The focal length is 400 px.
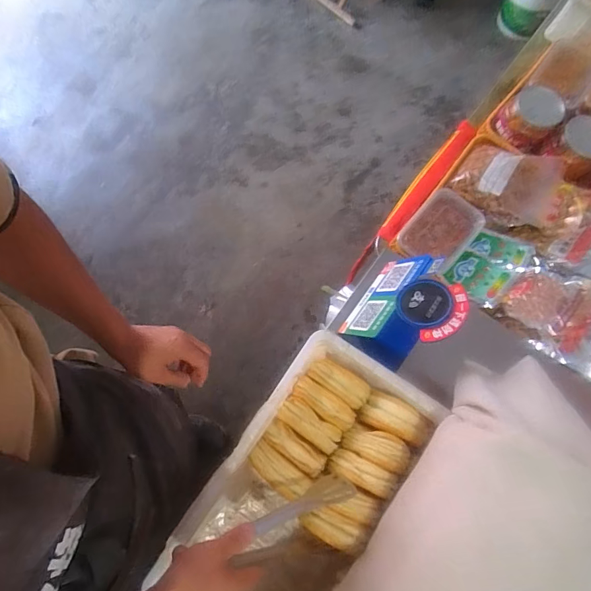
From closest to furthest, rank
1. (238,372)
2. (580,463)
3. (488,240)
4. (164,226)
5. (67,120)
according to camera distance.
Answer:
(580,463) < (488,240) < (238,372) < (164,226) < (67,120)

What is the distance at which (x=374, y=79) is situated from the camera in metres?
1.842

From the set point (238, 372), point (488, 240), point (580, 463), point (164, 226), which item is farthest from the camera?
point (164, 226)

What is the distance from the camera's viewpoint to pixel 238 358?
4.878ft

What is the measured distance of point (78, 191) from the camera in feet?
5.309

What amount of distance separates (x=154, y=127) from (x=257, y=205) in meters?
0.622

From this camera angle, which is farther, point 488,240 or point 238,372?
point 238,372

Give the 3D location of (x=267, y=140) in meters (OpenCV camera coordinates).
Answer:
(-0.125, -0.679, 1.745)

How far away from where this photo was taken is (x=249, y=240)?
162.4cm

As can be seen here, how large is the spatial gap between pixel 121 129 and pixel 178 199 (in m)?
0.506

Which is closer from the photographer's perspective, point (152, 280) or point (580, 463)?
point (580, 463)

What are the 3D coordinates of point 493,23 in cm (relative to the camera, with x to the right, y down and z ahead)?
(90.3, -124.9, 188.0)

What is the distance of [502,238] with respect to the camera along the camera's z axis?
2.835 feet

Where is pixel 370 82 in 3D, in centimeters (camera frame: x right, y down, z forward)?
(33.7, -96.8, 183.3)

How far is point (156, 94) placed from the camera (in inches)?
70.70

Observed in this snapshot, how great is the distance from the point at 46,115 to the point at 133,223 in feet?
2.102

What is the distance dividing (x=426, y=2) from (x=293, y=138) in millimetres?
934

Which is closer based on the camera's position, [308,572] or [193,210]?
[308,572]

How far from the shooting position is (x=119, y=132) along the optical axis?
5.875ft

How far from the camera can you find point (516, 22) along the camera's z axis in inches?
72.41

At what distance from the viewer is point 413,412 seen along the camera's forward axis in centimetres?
57.8

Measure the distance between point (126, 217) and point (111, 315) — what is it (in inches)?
49.28

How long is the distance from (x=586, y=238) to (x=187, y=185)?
1.373 m
